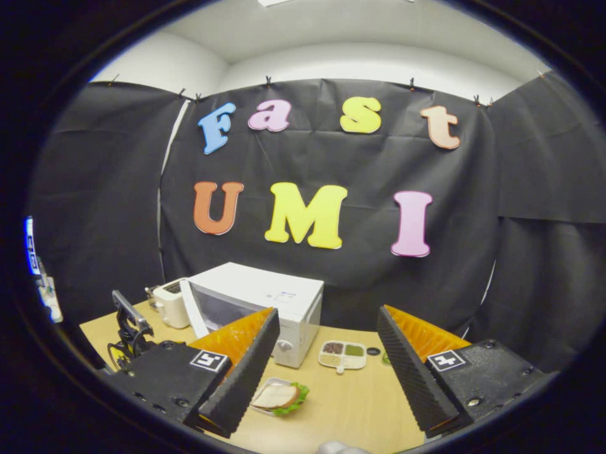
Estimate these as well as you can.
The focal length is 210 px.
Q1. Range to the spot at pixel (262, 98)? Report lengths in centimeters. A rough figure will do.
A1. It's about 89 cm away.

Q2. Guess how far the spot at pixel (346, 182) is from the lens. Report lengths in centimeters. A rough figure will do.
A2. Around 82 cm.

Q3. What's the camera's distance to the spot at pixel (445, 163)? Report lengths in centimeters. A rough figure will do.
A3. Depth: 67 cm.

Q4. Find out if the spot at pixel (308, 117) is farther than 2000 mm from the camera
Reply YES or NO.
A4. NO

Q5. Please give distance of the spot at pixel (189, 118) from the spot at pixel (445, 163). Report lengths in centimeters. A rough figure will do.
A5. It comes to 147 cm.

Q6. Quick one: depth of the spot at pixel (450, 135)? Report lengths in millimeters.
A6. The spot at pixel (450, 135) sits about 643 mm away.

